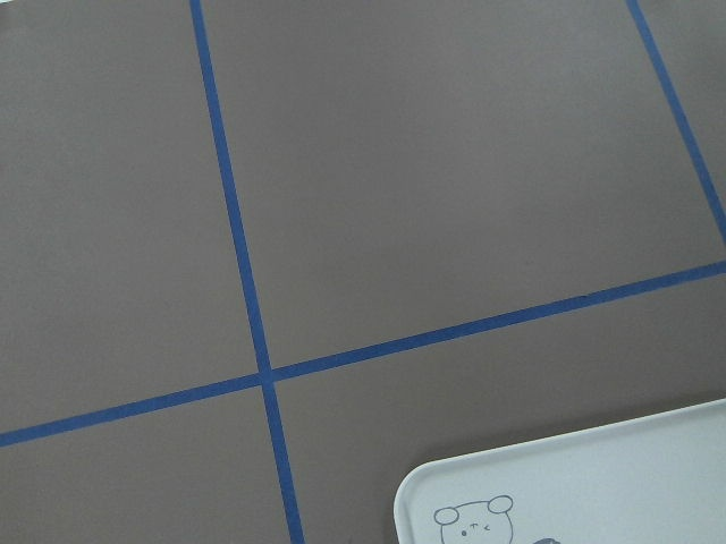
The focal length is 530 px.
Euclidean point (16, 292)–point (724, 136) (centimeters): 62
closer to camera (point (724, 136) vs point (207, 512)): point (207, 512)
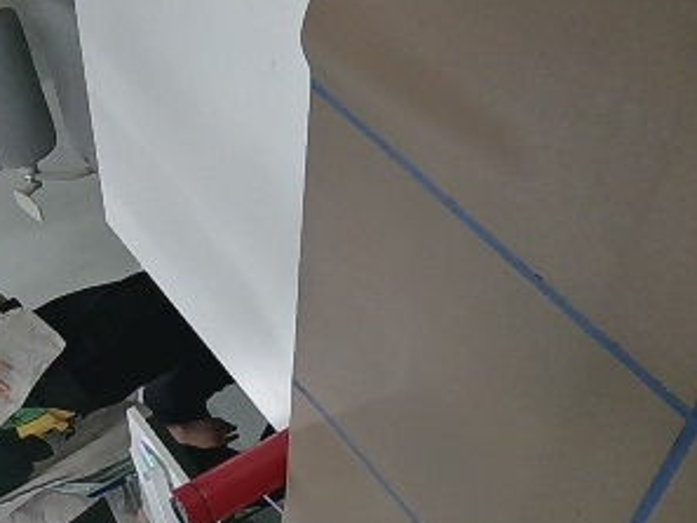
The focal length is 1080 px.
Euclidean point (350, 141)–point (327, 439) (centimeters): 41
closer to camera (point (289, 181) vs point (550, 97)): point (550, 97)
